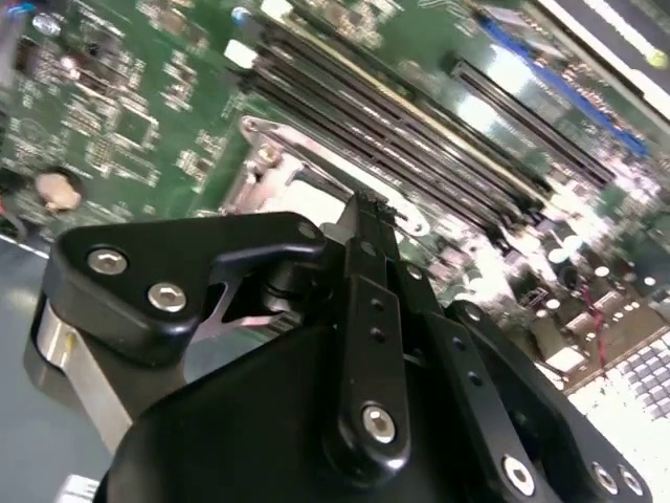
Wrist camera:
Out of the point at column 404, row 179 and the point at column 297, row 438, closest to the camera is the point at column 297, row 438.
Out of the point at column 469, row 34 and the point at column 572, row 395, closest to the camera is the point at column 469, row 34.
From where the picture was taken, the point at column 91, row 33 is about 6.5 inches away.
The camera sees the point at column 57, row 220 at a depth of 8.5 inches.
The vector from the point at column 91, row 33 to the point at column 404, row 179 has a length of 5.7 inches.
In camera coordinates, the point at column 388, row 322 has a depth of 3.5 inches.
